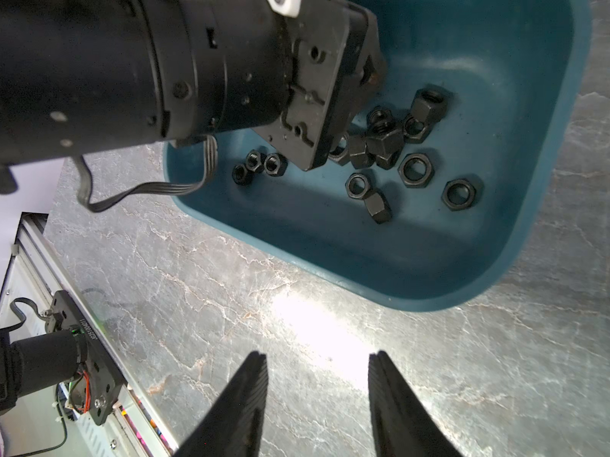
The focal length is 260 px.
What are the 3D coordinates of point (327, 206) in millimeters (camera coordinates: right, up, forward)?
(19, 17, 207)

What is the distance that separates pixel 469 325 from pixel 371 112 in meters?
0.149

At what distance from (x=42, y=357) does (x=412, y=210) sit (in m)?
0.451

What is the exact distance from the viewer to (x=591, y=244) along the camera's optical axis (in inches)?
5.30

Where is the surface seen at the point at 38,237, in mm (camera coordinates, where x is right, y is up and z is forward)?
(-470, -14, 469)

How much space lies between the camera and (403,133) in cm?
17.3

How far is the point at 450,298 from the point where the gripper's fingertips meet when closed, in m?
0.065

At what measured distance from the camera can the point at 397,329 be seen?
0.180 meters

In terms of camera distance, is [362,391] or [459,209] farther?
[362,391]

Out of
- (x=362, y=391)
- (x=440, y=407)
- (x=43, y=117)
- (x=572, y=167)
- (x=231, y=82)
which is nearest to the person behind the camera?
(x=43, y=117)

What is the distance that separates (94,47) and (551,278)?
0.220 meters

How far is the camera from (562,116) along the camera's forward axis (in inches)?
3.82

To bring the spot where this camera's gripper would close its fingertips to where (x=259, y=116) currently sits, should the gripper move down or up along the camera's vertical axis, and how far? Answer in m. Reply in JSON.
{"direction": "up", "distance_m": 0.093}

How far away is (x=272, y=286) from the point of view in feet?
0.760

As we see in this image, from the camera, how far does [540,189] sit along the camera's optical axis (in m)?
0.099

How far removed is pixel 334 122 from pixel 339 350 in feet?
0.519

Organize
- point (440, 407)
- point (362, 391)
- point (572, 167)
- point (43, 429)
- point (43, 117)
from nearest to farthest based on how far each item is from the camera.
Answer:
point (43, 117), point (572, 167), point (440, 407), point (362, 391), point (43, 429)

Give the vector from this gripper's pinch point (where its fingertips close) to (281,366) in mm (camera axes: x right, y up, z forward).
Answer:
(-23, -62, 127)

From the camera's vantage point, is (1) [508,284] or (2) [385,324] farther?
(2) [385,324]

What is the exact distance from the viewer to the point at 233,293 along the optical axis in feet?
0.830

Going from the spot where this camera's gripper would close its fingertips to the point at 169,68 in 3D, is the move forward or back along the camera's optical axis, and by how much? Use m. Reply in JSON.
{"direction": "back", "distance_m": 0.020}

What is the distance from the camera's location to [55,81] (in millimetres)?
63

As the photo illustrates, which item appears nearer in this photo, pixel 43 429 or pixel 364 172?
pixel 364 172

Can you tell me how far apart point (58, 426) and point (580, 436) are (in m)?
0.596

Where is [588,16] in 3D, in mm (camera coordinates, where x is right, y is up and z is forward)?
(109, 76, 93)

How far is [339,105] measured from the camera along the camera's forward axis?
11.1cm

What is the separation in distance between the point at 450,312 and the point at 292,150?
13.9cm
